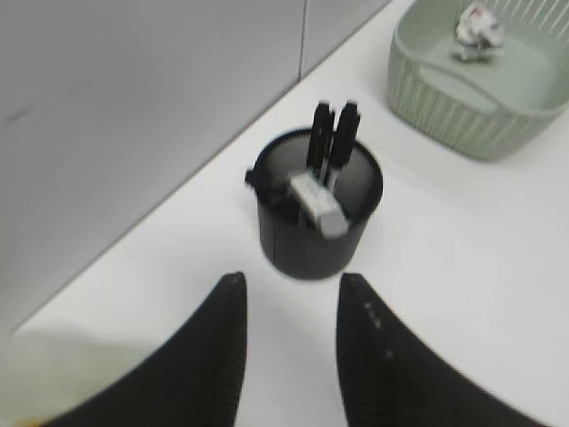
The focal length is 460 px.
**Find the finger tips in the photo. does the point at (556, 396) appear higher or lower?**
The point at (556, 396) is lower in the photo.

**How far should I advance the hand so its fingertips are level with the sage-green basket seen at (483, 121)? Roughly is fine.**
That'd be 26 centimeters.

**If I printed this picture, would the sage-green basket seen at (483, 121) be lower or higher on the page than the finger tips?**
The sage-green basket seen at (483, 121) is higher in the picture.

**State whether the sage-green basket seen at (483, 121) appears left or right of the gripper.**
I'd say right.

